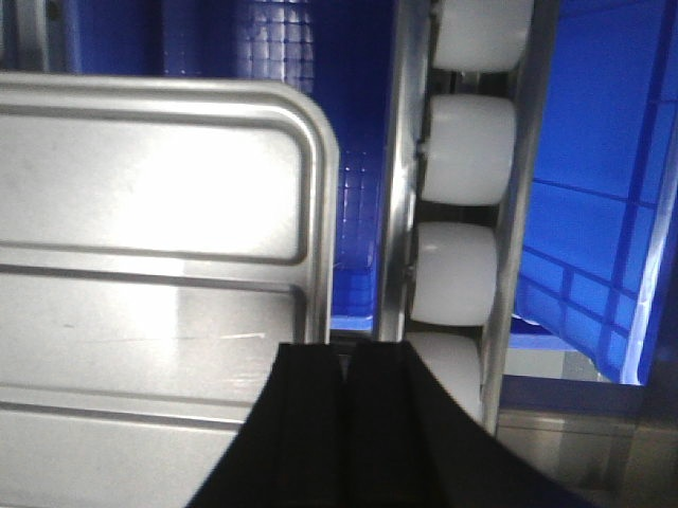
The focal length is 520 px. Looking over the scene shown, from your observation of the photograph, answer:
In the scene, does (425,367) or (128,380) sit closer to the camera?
(425,367)

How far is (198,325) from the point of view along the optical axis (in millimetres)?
145

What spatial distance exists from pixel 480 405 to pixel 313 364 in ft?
0.30

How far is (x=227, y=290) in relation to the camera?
142mm

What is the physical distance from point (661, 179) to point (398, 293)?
0.26 m

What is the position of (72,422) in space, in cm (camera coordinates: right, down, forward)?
(-7.9, 5.5, 15.5)

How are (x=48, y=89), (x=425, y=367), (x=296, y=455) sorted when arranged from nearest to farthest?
(x=296, y=455) → (x=425, y=367) → (x=48, y=89)

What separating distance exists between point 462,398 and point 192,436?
0.08 meters

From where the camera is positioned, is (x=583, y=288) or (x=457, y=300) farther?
(x=583, y=288)

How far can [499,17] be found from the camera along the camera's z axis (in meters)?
0.15

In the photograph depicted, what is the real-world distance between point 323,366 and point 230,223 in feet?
0.17

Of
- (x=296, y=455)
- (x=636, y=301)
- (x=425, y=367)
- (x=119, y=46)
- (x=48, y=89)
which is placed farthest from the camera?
(x=119, y=46)

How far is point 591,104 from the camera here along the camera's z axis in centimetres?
41.4

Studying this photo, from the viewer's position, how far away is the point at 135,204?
0.14 m

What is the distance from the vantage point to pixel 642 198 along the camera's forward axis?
0.35 m

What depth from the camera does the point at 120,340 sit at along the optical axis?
0.15 meters

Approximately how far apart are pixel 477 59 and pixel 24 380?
162mm

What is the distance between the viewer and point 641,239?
13.68 inches

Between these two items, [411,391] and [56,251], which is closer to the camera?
[411,391]

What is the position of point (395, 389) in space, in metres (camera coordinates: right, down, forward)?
(0.010, 0.028, 0.094)

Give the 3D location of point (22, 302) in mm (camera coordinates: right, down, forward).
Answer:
(-88, 18, 146)

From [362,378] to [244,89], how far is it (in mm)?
72

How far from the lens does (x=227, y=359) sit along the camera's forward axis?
147 mm
